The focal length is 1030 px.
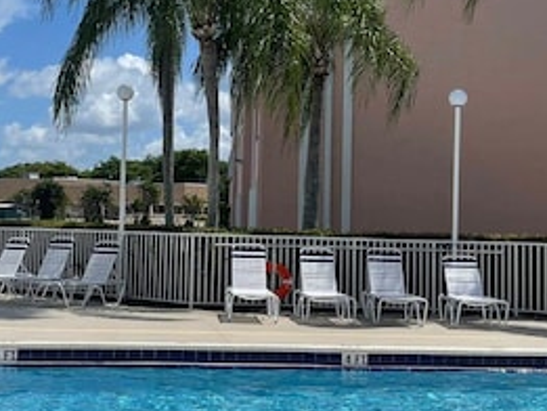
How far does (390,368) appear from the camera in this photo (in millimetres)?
10543

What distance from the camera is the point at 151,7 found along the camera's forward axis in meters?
15.1

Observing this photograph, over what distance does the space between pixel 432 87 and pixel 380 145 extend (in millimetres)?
1522

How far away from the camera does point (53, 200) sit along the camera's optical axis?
52.2 m

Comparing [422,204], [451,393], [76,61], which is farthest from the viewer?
[422,204]

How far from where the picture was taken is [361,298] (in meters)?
13.9

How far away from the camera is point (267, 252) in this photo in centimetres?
1385

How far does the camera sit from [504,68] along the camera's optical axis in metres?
20.6

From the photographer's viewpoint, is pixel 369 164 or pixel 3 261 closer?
pixel 3 261

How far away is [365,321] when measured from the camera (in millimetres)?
13136

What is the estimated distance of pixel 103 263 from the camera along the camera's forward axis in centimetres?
1403

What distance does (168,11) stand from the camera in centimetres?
1485

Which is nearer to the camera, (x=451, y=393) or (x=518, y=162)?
(x=451, y=393)

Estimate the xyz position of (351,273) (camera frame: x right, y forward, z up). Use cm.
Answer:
(102, 1408, -91)

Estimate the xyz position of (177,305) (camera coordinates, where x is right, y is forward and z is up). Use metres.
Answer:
(-1.32, 14.09, -1.36)

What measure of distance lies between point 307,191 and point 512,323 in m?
4.85

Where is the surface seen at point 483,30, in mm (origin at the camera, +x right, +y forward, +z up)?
(4070, 20595, 3437)

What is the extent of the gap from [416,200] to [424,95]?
205cm

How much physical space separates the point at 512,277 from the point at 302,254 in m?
2.74

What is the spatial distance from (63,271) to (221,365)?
15.8ft

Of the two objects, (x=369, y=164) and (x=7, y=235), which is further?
(x=369, y=164)

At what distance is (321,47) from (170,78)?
8.04 ft

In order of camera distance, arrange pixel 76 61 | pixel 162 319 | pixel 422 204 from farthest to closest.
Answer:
pixel 422 204 → pixel 76 61 → pixel 162 319
